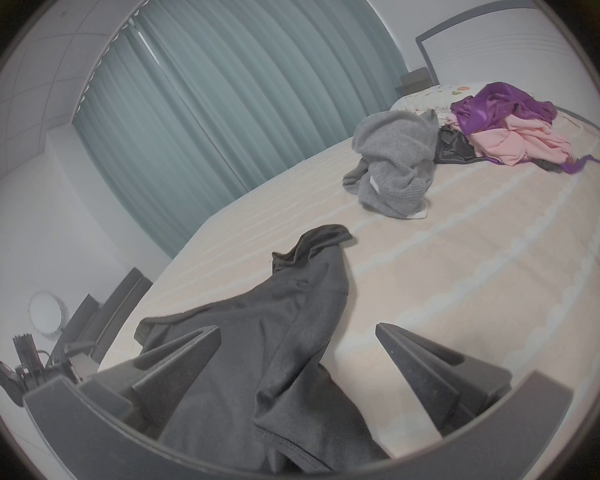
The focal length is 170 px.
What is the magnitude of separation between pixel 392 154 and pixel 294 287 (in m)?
0.220

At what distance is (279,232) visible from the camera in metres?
0.369

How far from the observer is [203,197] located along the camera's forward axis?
1546 millimetres

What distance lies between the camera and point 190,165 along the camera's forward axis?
53.11 inches

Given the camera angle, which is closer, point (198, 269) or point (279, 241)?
point (279, 241)

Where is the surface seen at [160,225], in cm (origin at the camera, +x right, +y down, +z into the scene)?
(-174.5, -19.7, 175.7)

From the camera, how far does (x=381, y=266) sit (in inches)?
6.92

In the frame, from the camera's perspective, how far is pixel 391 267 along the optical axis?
6.62 inches

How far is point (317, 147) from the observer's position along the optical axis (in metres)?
1.275

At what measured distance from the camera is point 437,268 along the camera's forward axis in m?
0.138

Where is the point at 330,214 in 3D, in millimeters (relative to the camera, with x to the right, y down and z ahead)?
(58, -47, 316)

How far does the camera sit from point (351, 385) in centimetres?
10.3

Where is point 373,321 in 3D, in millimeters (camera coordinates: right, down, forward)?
(66, 71, 136)

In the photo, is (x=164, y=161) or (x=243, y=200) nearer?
(x=243, y=200)

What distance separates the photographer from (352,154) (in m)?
0.575

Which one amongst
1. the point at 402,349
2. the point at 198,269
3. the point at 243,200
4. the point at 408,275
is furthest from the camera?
the point at 243,200

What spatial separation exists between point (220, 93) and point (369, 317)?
1654mm

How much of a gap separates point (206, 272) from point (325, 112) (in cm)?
134.5

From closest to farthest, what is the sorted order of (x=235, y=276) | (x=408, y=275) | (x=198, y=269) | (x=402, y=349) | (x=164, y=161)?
(x=402, y=349), (x=408, y=275), (x=235, y=276), (x=198, y=269), (x=164, y=161)

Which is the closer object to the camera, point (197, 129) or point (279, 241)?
point (279, 241)

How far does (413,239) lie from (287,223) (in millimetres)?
265

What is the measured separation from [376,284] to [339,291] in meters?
0.040

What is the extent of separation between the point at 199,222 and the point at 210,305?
178.0 centimetres
